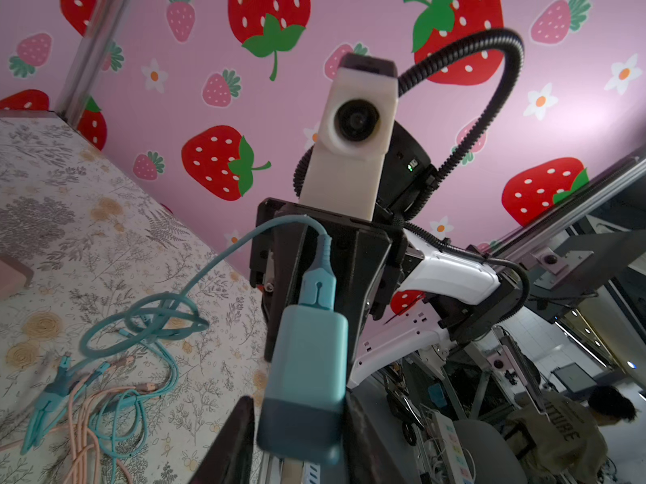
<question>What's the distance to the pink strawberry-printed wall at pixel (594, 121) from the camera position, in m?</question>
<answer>The pink strawberry-printed wall at pixel (594, 121) sits about 0.608 metres away.</answer>
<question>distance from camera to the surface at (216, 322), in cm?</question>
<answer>Its depth is about 53.1 centimetres.</answer>
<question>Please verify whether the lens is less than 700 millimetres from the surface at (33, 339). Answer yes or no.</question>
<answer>Yes.</answer>
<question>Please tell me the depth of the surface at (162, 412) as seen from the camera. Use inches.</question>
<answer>That's 14.0 inches.</answer>
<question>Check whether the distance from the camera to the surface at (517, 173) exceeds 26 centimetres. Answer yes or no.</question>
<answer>Yes.</answer>
